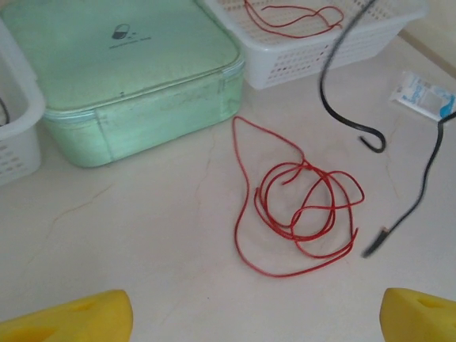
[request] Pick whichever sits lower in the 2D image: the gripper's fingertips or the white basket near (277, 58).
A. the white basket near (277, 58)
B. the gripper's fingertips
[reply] B
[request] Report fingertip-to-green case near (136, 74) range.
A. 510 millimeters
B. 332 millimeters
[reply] B
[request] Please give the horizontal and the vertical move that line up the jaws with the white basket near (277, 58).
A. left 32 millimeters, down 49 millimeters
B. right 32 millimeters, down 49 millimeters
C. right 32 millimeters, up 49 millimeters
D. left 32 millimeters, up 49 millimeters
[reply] C
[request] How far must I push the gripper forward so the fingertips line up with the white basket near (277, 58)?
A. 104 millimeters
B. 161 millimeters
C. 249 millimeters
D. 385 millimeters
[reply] D
